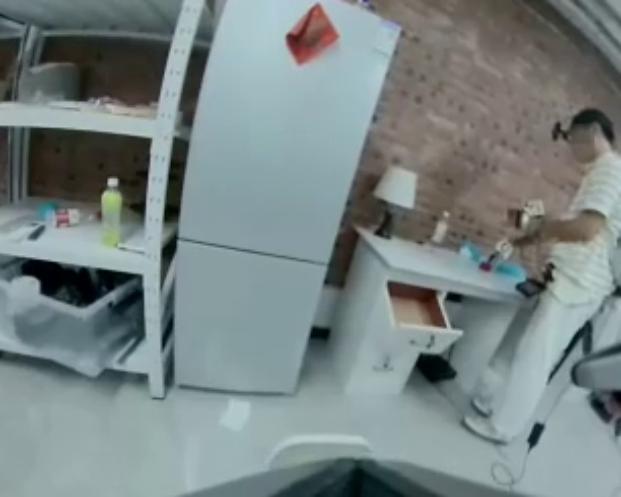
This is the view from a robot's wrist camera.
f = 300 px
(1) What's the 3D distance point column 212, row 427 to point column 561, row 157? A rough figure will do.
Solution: Going straight from point column 212, row 427 to point column 561, row 157 covers 2.7m.
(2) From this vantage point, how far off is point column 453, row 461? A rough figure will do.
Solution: The camera is separated from point column 453, row 461 by 1.1m.
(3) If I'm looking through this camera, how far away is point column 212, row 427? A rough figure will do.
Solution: As far as I can tell, point column 212, row 427 is 1.1m from the camera.
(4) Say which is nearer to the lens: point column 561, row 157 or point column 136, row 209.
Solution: Of the two, point column 561, row 157 and point column 136, row 209, the one nearest the camera is point column 136, row 209.
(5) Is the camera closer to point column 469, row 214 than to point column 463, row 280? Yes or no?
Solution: no
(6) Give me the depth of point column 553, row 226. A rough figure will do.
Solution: Seen from the camera, point column 553, row 226 lies at a depth of 1.1m.
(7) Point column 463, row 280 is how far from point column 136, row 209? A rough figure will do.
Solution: The distance from point column 136, row 209 to point column 463, row 280 is 1.5m.
